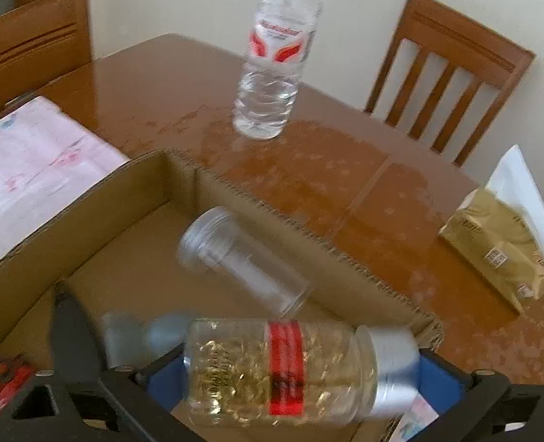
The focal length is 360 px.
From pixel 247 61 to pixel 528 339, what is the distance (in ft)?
1.379

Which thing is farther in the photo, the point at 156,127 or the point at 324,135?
the point at 324,135

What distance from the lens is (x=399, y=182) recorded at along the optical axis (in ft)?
1.361

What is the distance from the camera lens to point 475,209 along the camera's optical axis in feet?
1.084

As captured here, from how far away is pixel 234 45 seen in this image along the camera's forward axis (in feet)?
4.265

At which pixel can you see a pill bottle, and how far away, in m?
(280, 371), 0.108 m

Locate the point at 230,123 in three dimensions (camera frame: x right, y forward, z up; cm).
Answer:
(-5.2, 43.5, 12.0)

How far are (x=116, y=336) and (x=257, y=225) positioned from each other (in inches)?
4.83

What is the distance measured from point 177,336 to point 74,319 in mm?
86

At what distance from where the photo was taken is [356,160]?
42.6cm

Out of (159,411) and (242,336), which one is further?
(242,336)

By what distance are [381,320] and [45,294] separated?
0.254 metres

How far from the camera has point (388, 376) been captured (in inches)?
4.33

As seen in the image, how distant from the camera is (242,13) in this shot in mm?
1196

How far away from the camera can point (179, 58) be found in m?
0.538

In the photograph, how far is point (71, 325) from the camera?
0.213m

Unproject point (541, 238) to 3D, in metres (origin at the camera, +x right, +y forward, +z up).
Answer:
(0.245, 0.266, -0.008)

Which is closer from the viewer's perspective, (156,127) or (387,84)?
(156,127)
